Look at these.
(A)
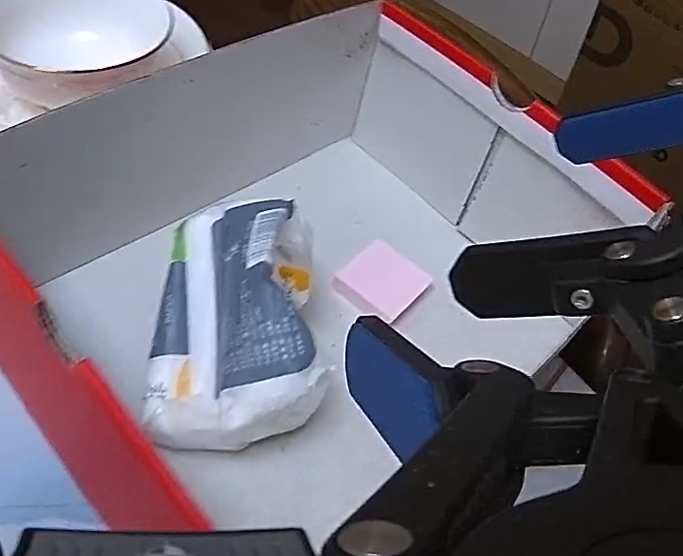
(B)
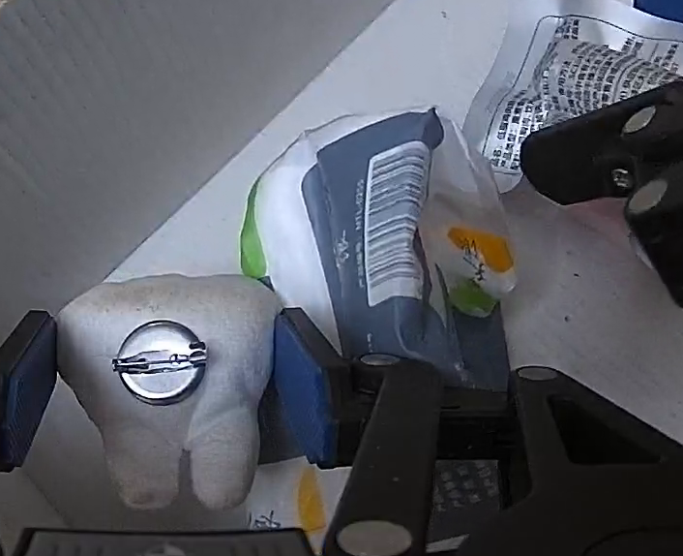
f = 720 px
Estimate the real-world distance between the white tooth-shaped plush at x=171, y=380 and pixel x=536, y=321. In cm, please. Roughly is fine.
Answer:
11
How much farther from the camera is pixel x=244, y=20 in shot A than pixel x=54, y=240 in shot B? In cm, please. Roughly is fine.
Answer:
178
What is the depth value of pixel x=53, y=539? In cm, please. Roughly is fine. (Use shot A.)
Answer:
6
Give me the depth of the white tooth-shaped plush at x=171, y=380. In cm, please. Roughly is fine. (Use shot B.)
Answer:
14
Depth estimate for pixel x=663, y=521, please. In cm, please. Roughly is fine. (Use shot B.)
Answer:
7
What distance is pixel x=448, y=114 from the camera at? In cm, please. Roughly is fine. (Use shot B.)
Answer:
23
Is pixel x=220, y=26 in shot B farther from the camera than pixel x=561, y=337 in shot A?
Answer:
No.
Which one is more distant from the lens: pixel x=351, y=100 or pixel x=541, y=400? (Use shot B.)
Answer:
pixel x=351, y=100
